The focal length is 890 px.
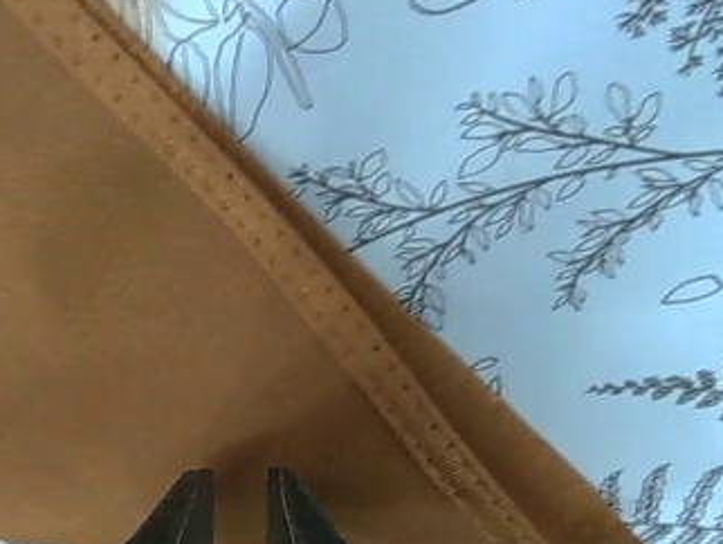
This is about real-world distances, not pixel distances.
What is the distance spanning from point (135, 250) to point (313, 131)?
34 mm

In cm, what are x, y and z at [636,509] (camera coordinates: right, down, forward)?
(5.0, 4.3, 16.4)

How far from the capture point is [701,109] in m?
0.134

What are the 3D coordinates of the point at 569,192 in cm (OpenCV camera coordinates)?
(3.0, -1.1, 13.8)

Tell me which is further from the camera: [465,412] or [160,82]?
[465,412]

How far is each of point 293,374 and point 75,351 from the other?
38 mm

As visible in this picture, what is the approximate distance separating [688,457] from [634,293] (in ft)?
0.115

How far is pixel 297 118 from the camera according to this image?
5.26 inches

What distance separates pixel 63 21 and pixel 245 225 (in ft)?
0.129

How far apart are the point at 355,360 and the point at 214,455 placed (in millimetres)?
34

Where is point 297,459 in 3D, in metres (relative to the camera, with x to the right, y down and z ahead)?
(-0.012, 0.034, 0.157)

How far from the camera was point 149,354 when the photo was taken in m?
0.149

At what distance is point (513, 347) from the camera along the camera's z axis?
5.90 inches

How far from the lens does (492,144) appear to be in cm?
13.5

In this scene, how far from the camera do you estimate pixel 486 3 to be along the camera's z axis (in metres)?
0.128

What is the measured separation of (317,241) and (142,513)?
0.065m

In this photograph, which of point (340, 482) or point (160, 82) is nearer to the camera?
point (160, 82)

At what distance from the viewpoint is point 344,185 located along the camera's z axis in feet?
0.452

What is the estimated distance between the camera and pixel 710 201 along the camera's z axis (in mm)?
140

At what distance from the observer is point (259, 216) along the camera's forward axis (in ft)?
0.447
